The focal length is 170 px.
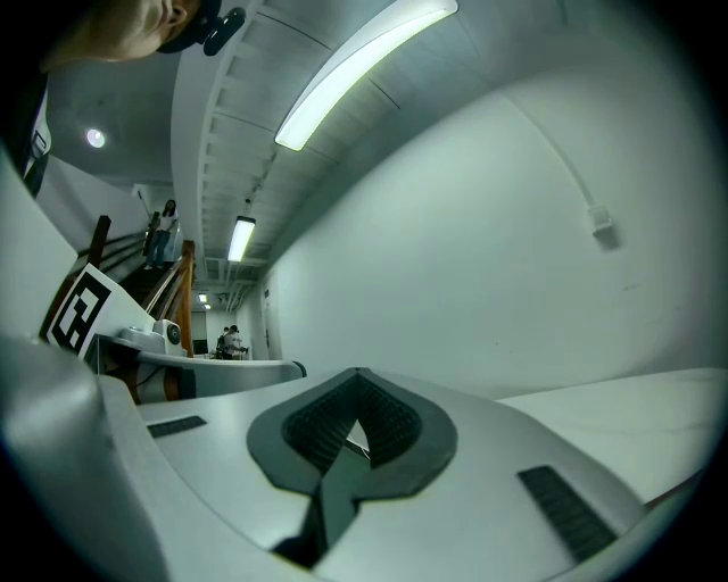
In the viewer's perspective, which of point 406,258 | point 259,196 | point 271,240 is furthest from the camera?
point 271,240

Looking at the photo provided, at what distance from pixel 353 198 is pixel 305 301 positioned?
1.060 m

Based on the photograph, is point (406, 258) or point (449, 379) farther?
point (406, 258)

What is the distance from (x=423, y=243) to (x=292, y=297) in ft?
5.178

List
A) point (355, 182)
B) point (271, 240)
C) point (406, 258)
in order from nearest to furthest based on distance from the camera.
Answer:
point (406, 258), point (355, 182), point (271, 240)

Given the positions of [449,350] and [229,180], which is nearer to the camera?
[449,350]

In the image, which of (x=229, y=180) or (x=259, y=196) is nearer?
(x=229, y=180)

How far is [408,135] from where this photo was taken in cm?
85.7

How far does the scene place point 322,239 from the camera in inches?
57.68

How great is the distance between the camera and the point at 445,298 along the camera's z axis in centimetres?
74.2

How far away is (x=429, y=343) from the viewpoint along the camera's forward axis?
0.786 meters

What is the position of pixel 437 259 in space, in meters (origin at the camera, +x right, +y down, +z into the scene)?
(0.341, -0.134, 0.772)

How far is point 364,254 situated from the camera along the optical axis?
110.1cm

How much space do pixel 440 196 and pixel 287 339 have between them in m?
2.155

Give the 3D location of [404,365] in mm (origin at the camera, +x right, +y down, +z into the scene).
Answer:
(213, 421, 875)

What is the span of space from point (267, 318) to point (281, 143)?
8.408 feet

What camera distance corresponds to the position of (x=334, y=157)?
1298 mm

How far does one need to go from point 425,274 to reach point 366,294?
1.339 feet

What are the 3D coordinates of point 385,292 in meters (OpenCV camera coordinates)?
(0.115, 0.027, 0.982)

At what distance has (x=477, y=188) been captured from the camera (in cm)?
62.3

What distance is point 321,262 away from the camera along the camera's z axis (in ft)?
4.809

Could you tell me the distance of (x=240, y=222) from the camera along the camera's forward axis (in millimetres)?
1406

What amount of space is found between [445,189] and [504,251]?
410 mm
